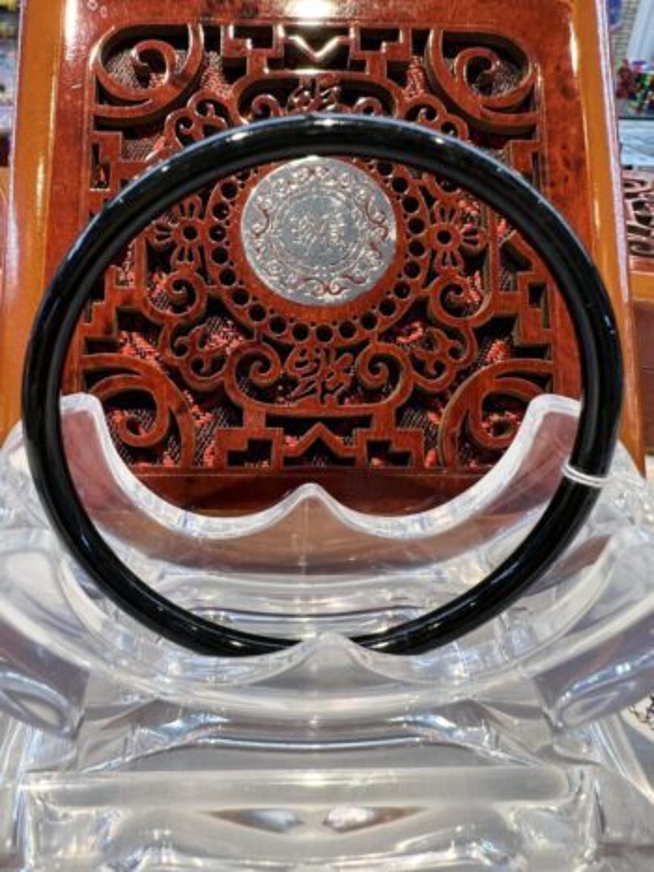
1. How much farther than the black circular bangle at (292, 148) is the engraved silver disc at (318, 232) from the camera? Report lengths in cm.
6
2. depth check: the surface at (561, 254) beyond the carved wooden panel at (327, 355)? Answer yes or no.
no
3. Compute the depth of the surface at (243, 241) in camera coordinates. Report lengths in cm.
21
4. Depth reading at the surface at (38, 14)? Report lengths in cm.
21
5. distance from camera to the surface at (273, 449)? Report lengths in cm.
21
6. What distance separates the surface at (243, 241) from the carved wooden panel at (327, 355)? Report lengths in cm.
2
7. distance the engraved silver disc at (318, 232) and the black circular bangle at (292, 148)
Report lengths in cm.
6
